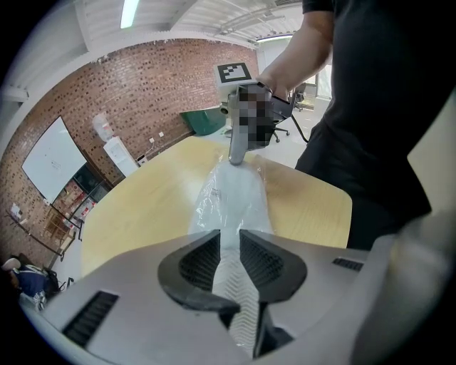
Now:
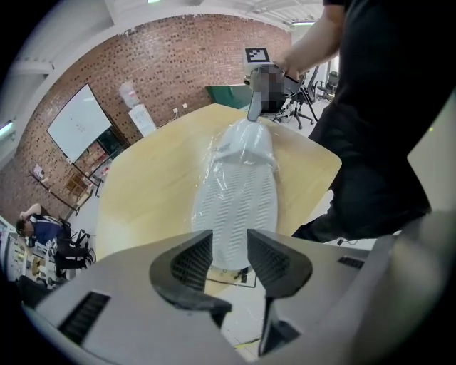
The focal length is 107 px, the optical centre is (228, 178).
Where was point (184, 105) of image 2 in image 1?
[161, 134]
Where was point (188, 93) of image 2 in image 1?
[163, 121]
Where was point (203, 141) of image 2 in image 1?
[184, 201]
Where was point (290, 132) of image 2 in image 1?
[290, 171]
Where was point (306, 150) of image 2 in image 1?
[315, 196]
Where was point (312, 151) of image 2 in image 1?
[322, 195]
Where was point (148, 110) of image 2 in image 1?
[124, 143]
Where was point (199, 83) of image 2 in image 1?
[174, 109]
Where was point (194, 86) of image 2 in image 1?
[169, 113]
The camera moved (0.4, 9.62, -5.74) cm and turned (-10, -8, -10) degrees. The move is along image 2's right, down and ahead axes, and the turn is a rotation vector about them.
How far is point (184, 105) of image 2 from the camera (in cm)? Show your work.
Same point in image 1: (161, 134)
Lens distortion: too large to triangulate
Estimated depth ≈ 212.3 cm
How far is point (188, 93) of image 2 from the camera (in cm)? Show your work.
Same point in image 1: (163, 121)
Lens distortion: too large to triangulate
Estimated depth ≈ 197.2 cm
